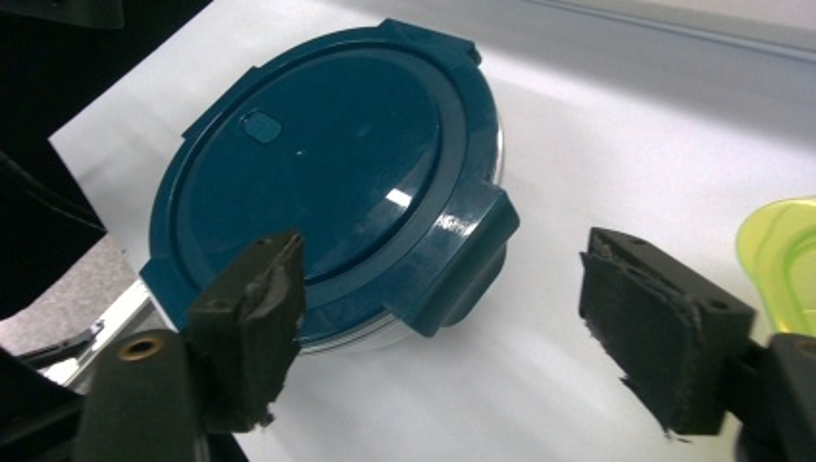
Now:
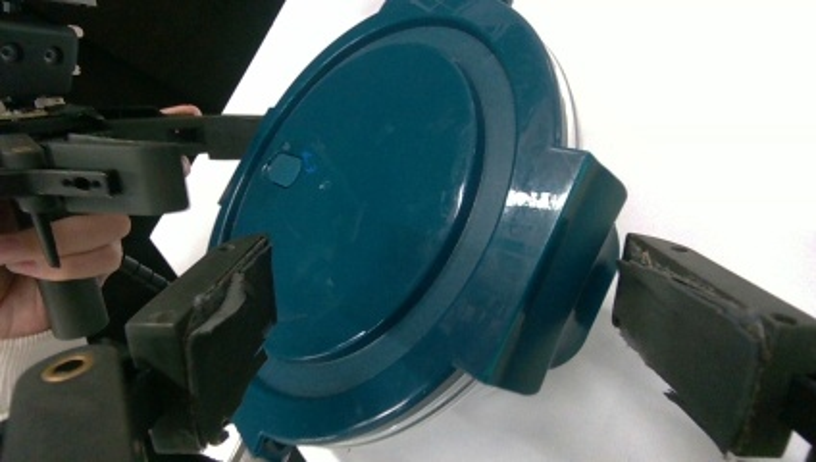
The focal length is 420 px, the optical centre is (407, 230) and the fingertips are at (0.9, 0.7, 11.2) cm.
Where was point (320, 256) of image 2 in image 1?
[287, 209]
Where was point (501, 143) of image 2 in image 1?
[450, 167]
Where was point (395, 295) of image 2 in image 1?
[346, 249]
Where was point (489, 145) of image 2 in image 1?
[442, 166]
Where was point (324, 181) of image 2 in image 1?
[301, 149]
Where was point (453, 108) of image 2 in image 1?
[421, 129]
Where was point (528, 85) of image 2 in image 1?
[479, 134]
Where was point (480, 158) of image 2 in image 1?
[433, 172]
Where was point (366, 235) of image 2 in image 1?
[330, 201]
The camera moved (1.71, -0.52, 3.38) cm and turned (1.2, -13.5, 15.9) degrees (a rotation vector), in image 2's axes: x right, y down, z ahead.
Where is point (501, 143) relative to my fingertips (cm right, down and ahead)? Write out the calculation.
In image 1: (450, 167)
Lens distortion: small
Without the rotation = (450, 167) rotated by (-1.2, 13.5, -15.9) degrees = (534, 149)
Parallax in x = 534 − 501 = 33 px
Pixels from centre = 534 − 407 = 127 px
Depth = (focal length × move right − pixels from centre × move ahead) / parallax = (420 × 1.71 − 127 × 3.38) / 33 = (718.2 − 429.26) / 33 = 288.94 / 33 = 8.8 cm
Right of the camera = (x − centre x) × depth / focal length = (501 − 407) × 8.8 / 420 = 2.0 cm
Down from the camera = (y − centre y) × depth / focal length = (143 − 230) × 8.8 / 420 = -1.8 cm
From the fingertips = (right, down, depth) − fingertips = (2.0, -1.8, 8.8) − (0.9, 0.7, 11.2) = (1.1, -2.5, -2.4) cm
Between the fingers? no
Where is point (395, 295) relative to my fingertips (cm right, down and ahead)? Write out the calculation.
In image 1: (346, 249)
Lens distortion: small
Without the rotation = (346, 249) rotated by (-1.2, 13.5, -15.9) degrees = (453, 260)
Parallax in x = 453 − 395 = 58 px
Pixels from centre = 453 − 407 = 46 px
Depth = (focal length × move right − pixels from centre × move ahead) / parallax = (420 × 1.71 − 46 × 3.38) / 58 = (718.2 − 155.48) / 58 = 562.72 / 58 = 9.7 cm
Right of the camera = (x − centre x) × depth / focal length = (395 − 407) × 9.7 / 420 = -0.3 cm
Down from the camera = (y − centre y) × depth / focal length = (295 − 230) × 9.7 / 420 = 1.5 cm
From the fingertips = (right, down, depth) − fingertips = (-0.3, 1.5, 9.7) − (0.9, 0.7, 11.2) = (-1.2, 0.8, -1.5) cm
Between the fingers? yes
